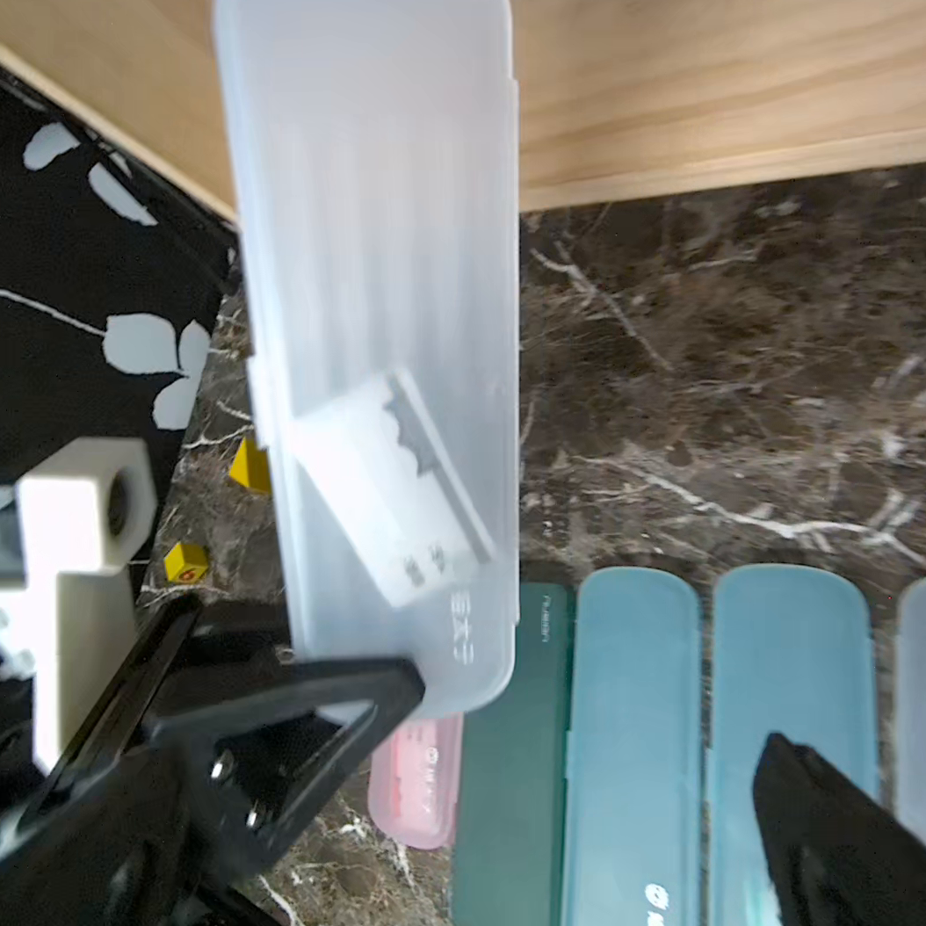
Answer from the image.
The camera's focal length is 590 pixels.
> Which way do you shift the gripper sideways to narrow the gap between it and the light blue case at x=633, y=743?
right
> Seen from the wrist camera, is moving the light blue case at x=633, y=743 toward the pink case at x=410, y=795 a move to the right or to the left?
left
